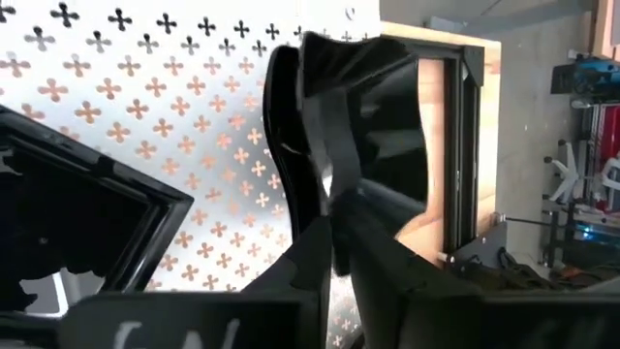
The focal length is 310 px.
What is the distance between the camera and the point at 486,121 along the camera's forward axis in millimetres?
552

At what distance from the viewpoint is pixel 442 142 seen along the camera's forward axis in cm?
48.3

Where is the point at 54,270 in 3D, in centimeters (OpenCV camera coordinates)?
(-8.0, 2.9, 9.7)

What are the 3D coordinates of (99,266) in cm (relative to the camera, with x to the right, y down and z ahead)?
(-7.1, 2.9, 10.4)

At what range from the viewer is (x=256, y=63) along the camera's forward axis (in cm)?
14.6

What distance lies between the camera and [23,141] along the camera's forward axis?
0.086 meters

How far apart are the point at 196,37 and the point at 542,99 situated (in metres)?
3.354

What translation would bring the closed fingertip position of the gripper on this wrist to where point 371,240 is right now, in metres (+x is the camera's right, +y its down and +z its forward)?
(0.006, -0.002, -0.026)

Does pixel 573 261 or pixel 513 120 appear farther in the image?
pixel 573 261

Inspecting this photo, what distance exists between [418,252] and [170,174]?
0.431 metres

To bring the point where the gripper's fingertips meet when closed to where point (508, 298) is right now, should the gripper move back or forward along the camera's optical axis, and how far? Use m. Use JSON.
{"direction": "back", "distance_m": 0.073}

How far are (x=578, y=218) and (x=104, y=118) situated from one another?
395.2cm

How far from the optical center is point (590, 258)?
292.2cm

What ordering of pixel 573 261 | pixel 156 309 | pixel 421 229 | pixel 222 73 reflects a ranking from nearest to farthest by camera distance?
pixel 156 309
pixel 222 73
pixel 421 229
pixel 573 261

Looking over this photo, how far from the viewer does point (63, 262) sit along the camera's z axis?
0.320 feet

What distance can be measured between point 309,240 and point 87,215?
7.4 centimetres

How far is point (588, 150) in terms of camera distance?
3060 mm

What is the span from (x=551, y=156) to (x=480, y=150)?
324.0 cm

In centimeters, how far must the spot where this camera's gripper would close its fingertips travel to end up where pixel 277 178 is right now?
6.2

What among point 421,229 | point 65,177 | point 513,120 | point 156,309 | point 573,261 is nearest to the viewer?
point 156,309

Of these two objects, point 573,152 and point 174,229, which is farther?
point 573,152

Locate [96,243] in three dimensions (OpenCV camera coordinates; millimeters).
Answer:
(-71, 22, 103)

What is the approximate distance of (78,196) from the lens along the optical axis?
9.8cm

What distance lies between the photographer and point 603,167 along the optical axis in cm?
292.2

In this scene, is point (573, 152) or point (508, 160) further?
point (573, 152)

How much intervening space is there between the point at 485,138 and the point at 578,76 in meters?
1.264

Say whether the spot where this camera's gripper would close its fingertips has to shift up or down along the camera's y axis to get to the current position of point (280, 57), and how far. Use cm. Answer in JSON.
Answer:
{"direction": "up", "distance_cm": 6.2}
